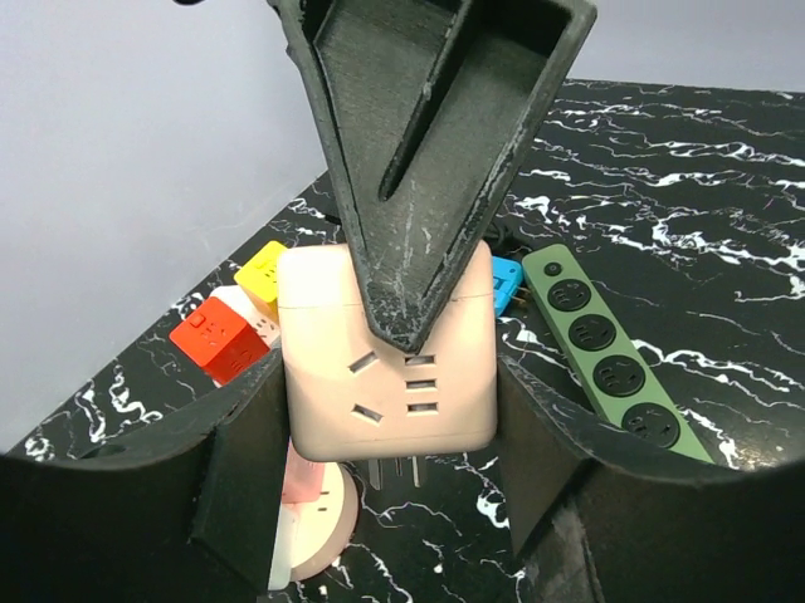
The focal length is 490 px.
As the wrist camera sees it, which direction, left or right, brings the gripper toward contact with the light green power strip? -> right
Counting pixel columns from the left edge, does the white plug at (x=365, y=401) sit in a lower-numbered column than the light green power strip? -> yes
